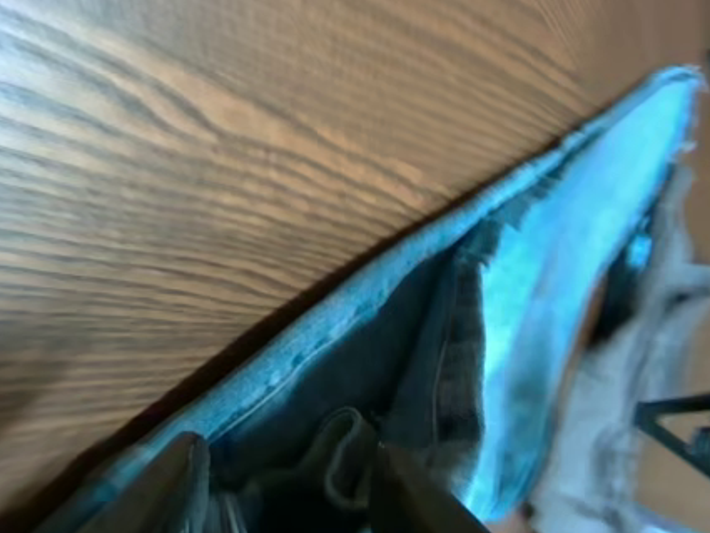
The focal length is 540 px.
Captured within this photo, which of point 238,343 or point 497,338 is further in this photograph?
point 497,338

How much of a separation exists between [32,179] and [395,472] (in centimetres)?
10.0

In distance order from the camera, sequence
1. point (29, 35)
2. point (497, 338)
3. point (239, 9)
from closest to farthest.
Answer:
point (29, 35) → point (239, 9) → point (497, 338)

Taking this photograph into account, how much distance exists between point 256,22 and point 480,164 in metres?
0.177

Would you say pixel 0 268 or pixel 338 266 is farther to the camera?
pixel 338 266

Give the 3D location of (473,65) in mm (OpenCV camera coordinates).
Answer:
(57, -99, 275)

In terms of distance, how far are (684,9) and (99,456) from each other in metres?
0.751

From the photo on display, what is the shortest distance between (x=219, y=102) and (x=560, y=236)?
0.362 metres

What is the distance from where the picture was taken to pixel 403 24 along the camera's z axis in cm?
22.0

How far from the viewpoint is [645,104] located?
0.571m

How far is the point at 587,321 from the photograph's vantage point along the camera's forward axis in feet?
2.121

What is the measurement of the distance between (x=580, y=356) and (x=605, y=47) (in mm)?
367

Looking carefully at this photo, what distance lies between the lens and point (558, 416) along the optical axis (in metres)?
0.675

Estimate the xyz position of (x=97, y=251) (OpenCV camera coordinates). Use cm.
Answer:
(-6.6, -0.4, 13.3)

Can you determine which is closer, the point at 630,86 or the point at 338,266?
the point at 338,266

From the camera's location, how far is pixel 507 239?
0.310m

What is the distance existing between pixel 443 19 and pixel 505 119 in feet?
0.310

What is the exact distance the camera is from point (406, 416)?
21.0 centimetres

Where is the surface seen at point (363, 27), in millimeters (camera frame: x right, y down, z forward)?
(3, -87, 199)

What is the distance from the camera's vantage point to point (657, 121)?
627mm

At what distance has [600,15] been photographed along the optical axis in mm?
418

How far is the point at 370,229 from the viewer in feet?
0.763

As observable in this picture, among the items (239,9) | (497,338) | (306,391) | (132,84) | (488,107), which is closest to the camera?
(132,84)
